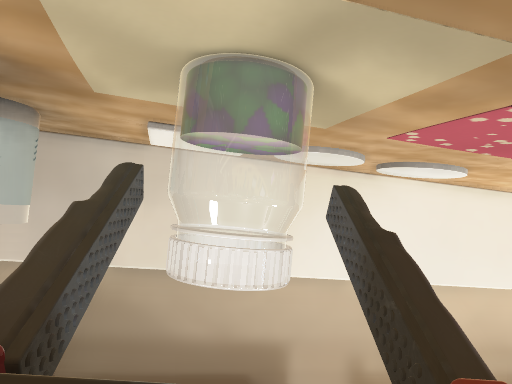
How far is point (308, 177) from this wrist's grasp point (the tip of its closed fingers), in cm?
35.5

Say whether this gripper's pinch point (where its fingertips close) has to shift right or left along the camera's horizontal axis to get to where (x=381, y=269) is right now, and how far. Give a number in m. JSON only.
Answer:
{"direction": "right", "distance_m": 0.045}

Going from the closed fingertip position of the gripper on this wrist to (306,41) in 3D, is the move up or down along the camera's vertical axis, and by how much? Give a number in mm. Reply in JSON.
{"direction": "up", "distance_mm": 55}

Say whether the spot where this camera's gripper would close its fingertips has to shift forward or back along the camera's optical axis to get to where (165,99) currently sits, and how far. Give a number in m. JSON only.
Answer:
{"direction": "forward", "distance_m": 0.077}

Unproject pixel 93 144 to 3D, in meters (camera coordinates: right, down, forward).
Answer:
(-0.190, -0.055, 0.450)

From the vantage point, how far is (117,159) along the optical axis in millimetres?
456

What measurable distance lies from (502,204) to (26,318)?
0.665 metres

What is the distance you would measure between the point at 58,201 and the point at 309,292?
35.0cm

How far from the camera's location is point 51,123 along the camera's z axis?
38.5cm

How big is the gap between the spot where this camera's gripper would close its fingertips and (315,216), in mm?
360

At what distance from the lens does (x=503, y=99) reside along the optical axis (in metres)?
0.184

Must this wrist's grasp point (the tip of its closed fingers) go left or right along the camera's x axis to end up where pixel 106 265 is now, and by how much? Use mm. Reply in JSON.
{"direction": "left", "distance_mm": 39}

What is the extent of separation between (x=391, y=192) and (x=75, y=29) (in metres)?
0.477

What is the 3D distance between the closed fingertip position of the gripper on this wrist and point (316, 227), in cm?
36.2

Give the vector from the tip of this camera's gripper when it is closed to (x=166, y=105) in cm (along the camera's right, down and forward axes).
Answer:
(-5.3, -5.9, 9.5)

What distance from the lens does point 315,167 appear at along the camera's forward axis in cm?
51.7

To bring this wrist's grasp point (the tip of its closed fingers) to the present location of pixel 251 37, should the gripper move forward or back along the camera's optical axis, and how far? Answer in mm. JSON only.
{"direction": "back", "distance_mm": 25}

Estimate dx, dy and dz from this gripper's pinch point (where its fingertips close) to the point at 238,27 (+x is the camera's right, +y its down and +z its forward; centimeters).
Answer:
(0.2, -5.8, -3.2)

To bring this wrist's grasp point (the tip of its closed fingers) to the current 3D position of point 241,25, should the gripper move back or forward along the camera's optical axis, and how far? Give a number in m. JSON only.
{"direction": "back", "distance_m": 0.034}

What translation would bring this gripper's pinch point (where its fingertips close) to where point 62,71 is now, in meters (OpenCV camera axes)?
(-0.098, -0.066, 0.042)
